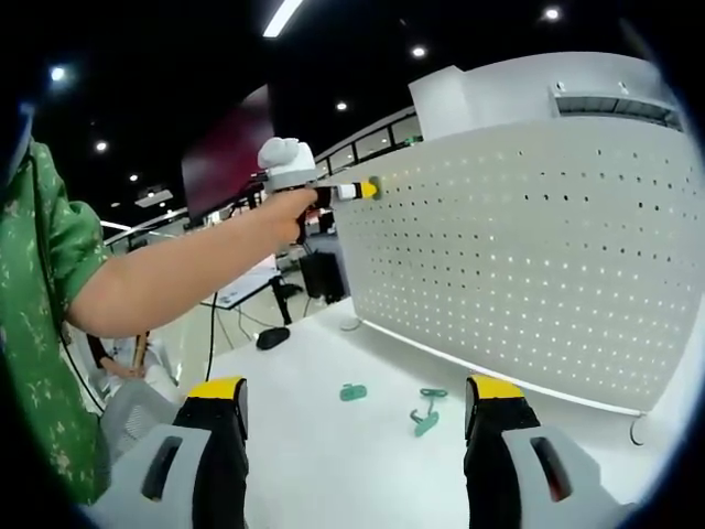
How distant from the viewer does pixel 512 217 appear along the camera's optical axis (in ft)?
0.754

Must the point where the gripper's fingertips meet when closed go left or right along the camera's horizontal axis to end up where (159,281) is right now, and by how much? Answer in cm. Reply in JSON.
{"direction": "left", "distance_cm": 24.1}

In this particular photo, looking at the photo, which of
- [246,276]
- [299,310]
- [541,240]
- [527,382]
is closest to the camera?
[541,240]

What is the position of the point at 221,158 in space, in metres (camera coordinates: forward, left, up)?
(0.669, 0.487, 0.416)

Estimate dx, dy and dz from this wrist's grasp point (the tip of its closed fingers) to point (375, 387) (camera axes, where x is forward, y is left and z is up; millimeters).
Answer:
(241, -22, -143)

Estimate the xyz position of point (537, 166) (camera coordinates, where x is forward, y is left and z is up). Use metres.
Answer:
(0.181, -0.201, 0.118)

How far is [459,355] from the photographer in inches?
14.45

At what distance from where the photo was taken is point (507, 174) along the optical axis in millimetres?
216

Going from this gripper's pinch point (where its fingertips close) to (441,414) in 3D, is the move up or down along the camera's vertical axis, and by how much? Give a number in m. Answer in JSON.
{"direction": "down", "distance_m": 0.152}

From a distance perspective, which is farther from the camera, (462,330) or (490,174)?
(462,330)

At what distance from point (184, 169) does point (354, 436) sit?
116.6 centimetres

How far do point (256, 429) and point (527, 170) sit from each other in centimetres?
53.4

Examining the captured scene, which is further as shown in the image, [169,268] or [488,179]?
[488,179]

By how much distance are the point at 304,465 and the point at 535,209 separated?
1.426 ft

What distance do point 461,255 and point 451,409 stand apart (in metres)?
0.230

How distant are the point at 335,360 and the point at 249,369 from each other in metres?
0.209

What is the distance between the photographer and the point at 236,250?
272 millimetres

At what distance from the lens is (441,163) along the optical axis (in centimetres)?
28.3

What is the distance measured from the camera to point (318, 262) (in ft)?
8.733

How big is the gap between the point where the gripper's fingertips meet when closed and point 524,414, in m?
0.087

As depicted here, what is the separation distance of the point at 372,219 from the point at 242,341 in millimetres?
2383

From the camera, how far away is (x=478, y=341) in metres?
0.327

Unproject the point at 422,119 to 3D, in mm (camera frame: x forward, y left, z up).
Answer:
(2325, -813, 1877)

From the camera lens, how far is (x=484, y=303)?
0.990ft

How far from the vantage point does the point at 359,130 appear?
3.997 metres

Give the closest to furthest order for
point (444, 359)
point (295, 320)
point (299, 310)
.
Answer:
point (444, 359), point (295, 320), point (299, 310)

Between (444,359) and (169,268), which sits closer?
(169,268)
